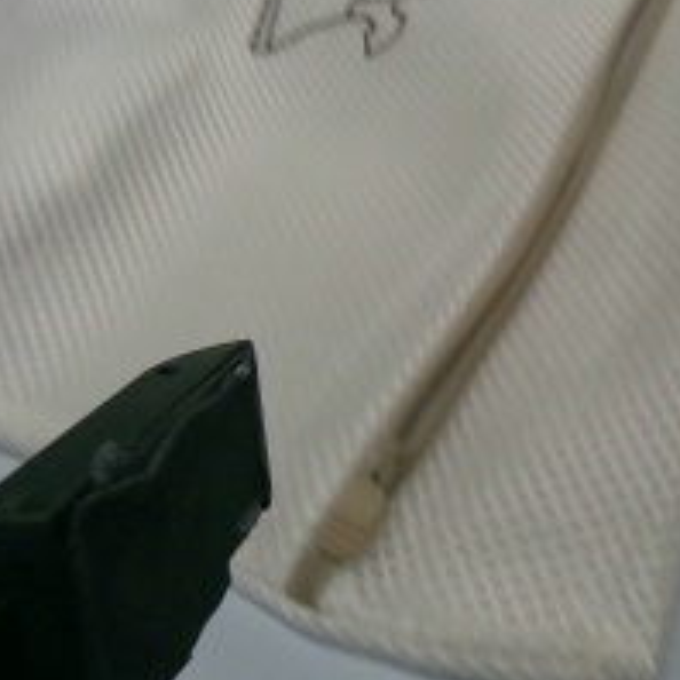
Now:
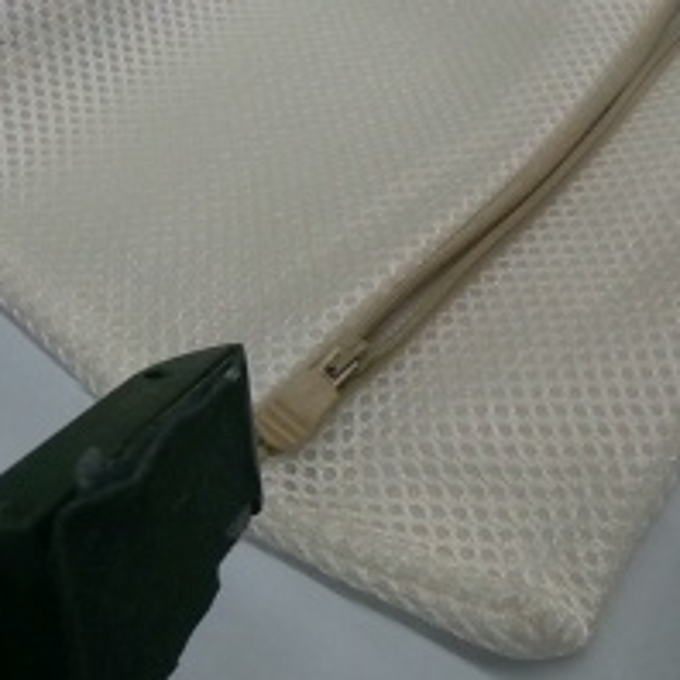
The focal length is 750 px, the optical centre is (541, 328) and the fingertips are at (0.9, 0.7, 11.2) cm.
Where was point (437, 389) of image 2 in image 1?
[473, 470]
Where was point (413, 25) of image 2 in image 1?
[382, 138]
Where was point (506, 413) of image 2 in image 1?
[538, 478]
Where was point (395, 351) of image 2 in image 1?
[428, 444]
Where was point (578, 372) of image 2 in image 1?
[595, 425]
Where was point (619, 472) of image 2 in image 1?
[652, 510]
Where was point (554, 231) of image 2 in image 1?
[547, 299]
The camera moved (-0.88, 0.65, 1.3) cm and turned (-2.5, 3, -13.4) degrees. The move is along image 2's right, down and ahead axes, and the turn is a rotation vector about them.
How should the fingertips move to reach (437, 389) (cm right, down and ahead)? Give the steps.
Match in image 1: (473, 470)
Lens distortion: small
Corrected for the turn = (473, 470) rotated by (2.5, -3, 13.4) degrees = (407, 413)
Shift in x = 407 − 437 = -30 px
Pixels from centre = 407 − 541 = -134 px
Depth = (focal length × move right − pixels from centre × move ahead) ÷ shift = (750 × (-0.88) − (-134) × 1.3) ÷ (-30) = (-660 − (-174.2)) ÷ (-30) = -485.8 ÷ (-30) = 16.2 cm
Right of the camera = (x − centre x) × depth ÷ focal length = (437 − 541) × 16.2 ÷ 750 = -2.2 cm
Down from the camera = (y − centre y) × depth ÷ focal length = (389 − 328) × 16.2 ÷ 750 = 1.3 cm
Offset = (right, down, depth) − fingertips = (-2.2, 1.3, 16.2) − (0.9, 0.7, 11.2) = (-3.1, 0.6, 5.0) cm
Between the fingers? no
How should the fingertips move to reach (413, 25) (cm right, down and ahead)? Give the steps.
Match in image 1: (382, 138)
Lens distortion: small
Corrected for the turn = (382, 138) rotated by (2.5, -3, 13.4) degrees = (392, 63)
Shift in y = 63 − 25 = 38 px
Pixels from centre = 63 − 328 = -265 px
Depth = (focal length × move down − pixels from centre × move ahead) ÷ shift = (750 × 0.65 − (-265) × 1.3) ÷ 38 = (487.5 − (-344.5)) ÷ 38 = 832 ÷ 38 = 21.9 cm
Right of the camera = (x − centre x) × depth ÷ focal length = (413 − 541) × 21.9 ÷ 750 = -3.7 cm
Down from the camera = (y − centre y) × depth ÷ focal length = (25 − 328) × 21.9 ÷ 750 = -8.8 cm
Offset = (right, down, depth) − fingertips = (-3.7, -8.8, 21.9) − (0.9, 0.7, 11.2) = (-4.6, -9.5, 10.7) cm
Between the fingers? no
